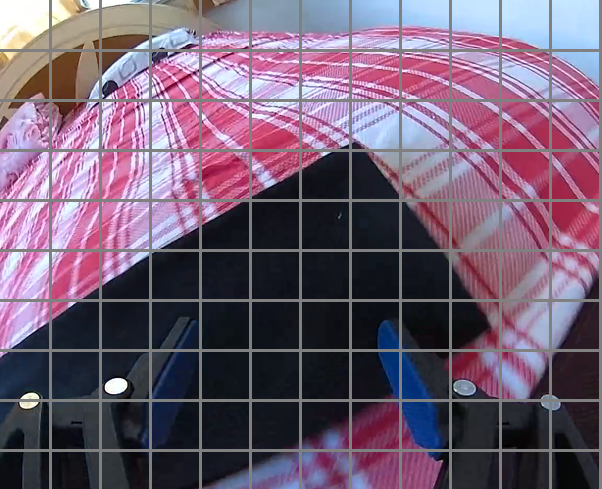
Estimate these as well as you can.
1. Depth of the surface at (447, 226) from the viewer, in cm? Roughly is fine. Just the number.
16
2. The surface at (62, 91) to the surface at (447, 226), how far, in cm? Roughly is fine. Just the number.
196
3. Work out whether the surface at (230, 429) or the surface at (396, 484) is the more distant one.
surface at (230, 429)
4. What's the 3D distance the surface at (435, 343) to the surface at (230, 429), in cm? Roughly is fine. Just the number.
10
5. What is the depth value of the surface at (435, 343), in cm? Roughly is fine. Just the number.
14
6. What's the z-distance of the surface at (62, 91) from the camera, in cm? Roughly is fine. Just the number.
127
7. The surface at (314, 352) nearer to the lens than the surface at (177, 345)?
No
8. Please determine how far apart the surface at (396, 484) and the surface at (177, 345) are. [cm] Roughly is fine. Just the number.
11
